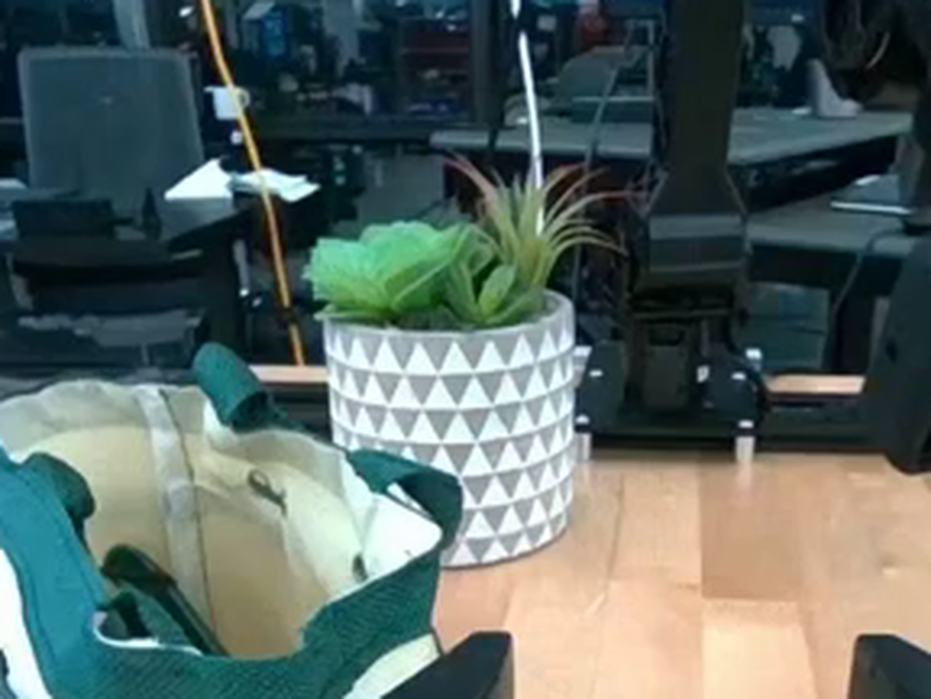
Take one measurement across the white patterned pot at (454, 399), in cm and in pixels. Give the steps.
Real size ≈ 12.2 cm
Edge pixels: (447, 335), (477, 563)
Size in the image = √((477 - 447)² + (563 - 335)²) = 230 px
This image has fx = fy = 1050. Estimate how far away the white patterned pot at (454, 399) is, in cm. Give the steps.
Depth = focal length · real size / size in the image = 1050 · 12.2 / 230 = 55.7 cm
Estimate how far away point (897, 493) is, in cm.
65.4
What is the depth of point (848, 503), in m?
0.643
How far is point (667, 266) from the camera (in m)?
0.637
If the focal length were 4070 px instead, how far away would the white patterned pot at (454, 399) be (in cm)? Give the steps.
Depth = focal length · real size / size in the image = 4070 · 12.2 / 230 = 215.9 cm
